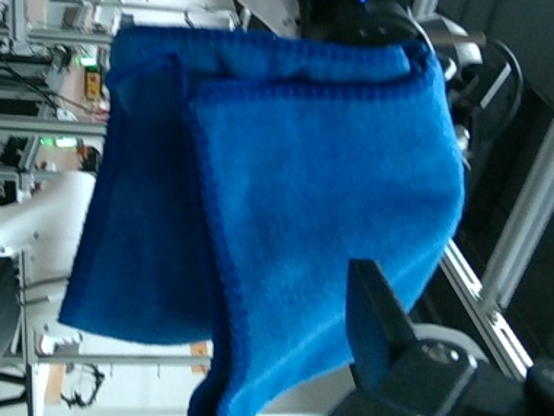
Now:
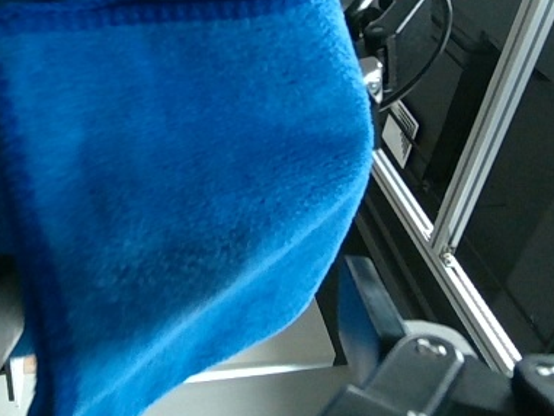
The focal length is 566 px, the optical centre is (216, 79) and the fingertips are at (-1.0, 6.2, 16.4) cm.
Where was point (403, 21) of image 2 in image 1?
[485, 95]
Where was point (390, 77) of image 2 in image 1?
[473, 143]
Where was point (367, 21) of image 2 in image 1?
[451, 90]
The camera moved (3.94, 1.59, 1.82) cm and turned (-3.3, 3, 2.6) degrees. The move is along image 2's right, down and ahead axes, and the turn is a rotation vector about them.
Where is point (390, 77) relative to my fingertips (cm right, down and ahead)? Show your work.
In image 1: (473, 143)
Lens distortion: small
With the camera's turn undone = (473, 143) rotated by (3.3, -3, -2.6) degrees = (439, 98)
Shift in x = 439 - 390 = 49 px
Pixels from centre = 439 - 216 = 223 px
Depth = (focal length × move right - pixels from centre × move ahead) / shift = (566 × 3.94 - 223 × 1.82) / 49 = (2230.04 - 405.86) / 49 = 1824.18 / 49 = 37.2 cm
Right of the camera = (x - centre x) × depth / focal length = (390 - 216) × 37.2 / 566 = 11.4 cm
Down from the camera = (y - centre y) × depth / focal length = (77 - 79) × 37.2 / 566 = -0.1 cm
From the fingertips = (right, down, depth) - fingertips = (11.4, -0.1, 37.2) - (-1.0, 6.2, 16.4) = (12.4, -6.3, 20.8) cm
Between the fingers? no
